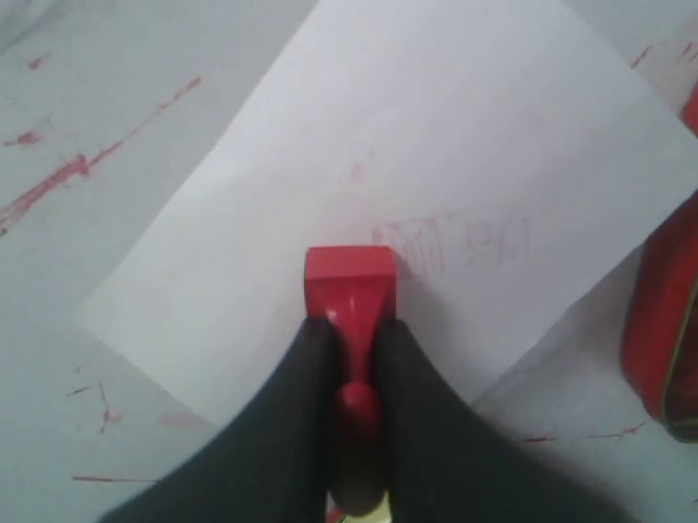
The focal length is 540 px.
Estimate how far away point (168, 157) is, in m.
0.137
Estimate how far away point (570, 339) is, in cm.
18.0
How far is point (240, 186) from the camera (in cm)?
14.2
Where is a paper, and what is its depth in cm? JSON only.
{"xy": [473, 135], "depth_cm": 14.7}
